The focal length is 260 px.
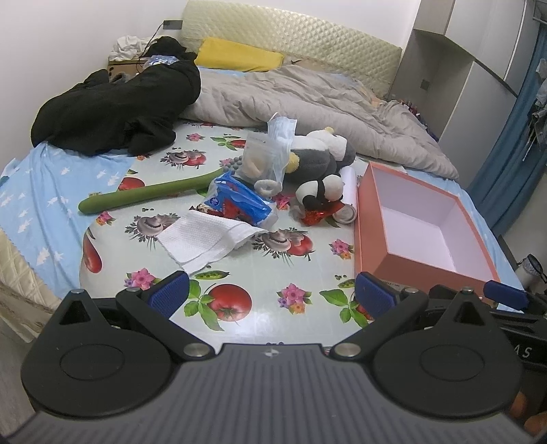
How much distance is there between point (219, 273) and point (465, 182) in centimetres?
268.9

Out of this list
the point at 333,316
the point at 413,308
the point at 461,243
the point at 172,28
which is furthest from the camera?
the point at 172,28

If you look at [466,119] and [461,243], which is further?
[466,119]

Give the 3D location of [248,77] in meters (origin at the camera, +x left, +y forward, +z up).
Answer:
(0.136, 1.281, 0.767)

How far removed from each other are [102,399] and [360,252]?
50.0cm

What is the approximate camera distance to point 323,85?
1165 millimetres

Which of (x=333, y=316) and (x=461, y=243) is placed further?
(x=461, y=243)

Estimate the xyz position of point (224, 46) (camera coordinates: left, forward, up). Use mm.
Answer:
(363, 1601, 1272)

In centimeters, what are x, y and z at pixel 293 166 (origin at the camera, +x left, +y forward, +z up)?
(-4.5, 56.7, 10.8)

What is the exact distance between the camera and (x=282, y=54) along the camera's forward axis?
1.758m

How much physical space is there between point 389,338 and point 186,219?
1.456ft

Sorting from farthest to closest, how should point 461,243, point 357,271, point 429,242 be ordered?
1. point 429,242
2. point 461,243
3. point 357,271

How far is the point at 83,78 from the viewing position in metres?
1.161

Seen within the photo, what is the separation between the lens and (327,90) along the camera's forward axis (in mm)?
1132

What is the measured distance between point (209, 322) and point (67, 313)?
30.9 cm

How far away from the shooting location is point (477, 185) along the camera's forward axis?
199.6 centimetres

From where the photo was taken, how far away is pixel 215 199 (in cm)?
52.2

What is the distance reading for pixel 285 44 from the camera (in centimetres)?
171.2

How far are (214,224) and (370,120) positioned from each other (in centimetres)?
91.7

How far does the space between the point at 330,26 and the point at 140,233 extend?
6.725ft

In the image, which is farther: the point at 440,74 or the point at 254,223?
the point at 440,74

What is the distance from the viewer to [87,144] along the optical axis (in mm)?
563

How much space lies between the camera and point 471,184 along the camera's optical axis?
206.0cm
